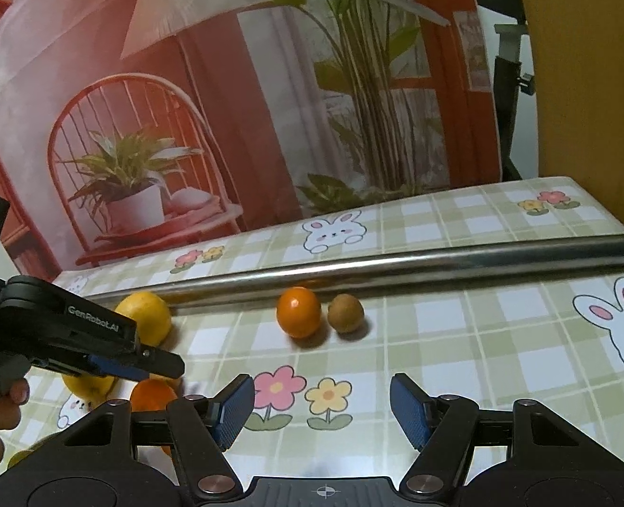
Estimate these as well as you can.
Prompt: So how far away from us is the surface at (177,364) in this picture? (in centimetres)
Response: 22.9 centimetres

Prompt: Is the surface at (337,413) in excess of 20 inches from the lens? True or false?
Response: false

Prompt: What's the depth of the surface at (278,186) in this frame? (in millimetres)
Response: 658 millimetres

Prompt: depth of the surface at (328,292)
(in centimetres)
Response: 29.9 centimetres

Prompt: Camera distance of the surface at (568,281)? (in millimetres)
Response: 232 millimetres

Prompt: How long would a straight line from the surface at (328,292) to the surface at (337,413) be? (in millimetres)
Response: 116 millimetres

